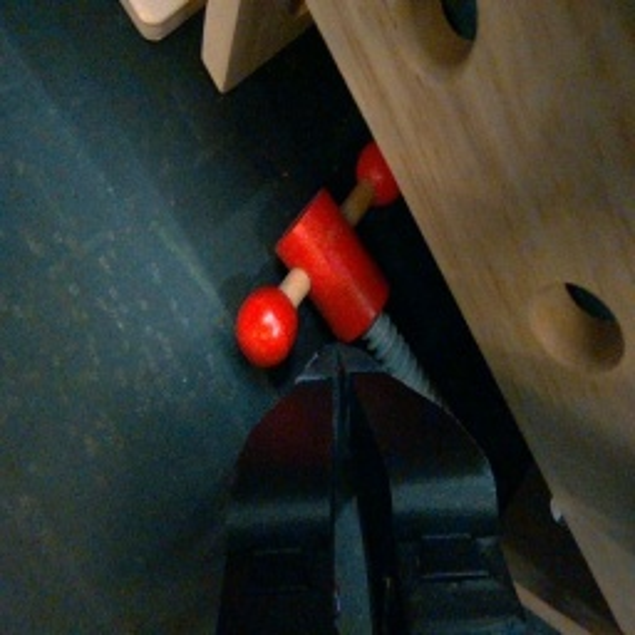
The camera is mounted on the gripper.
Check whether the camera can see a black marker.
no

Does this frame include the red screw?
yes

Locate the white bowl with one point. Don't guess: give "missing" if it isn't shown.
missing

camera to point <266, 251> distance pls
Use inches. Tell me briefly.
The depth of point <266, 251> is 5 inches.

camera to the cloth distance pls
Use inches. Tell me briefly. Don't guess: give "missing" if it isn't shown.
missing

